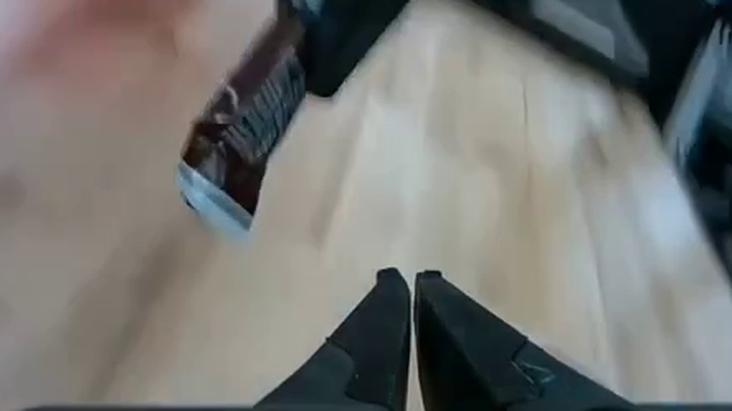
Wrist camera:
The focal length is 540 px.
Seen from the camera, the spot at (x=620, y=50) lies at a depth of 0.649 metres.
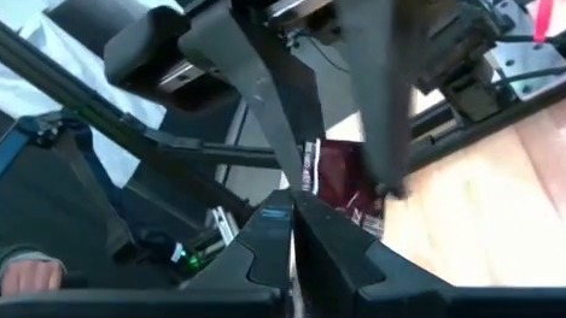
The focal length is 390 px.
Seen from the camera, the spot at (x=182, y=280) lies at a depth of 0.769 metres.
